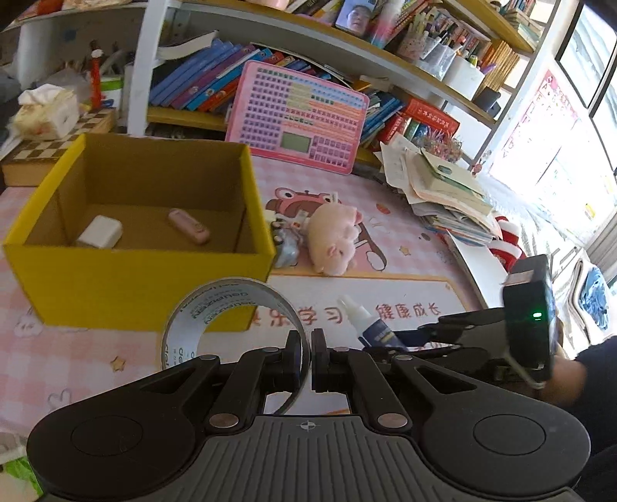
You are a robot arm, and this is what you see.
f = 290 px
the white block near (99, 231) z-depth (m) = 0.282
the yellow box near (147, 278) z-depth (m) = 0.205
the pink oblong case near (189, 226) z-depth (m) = 0.361
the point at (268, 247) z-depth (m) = 0.233
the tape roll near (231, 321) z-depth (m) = 0.284
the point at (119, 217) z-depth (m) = 0.345
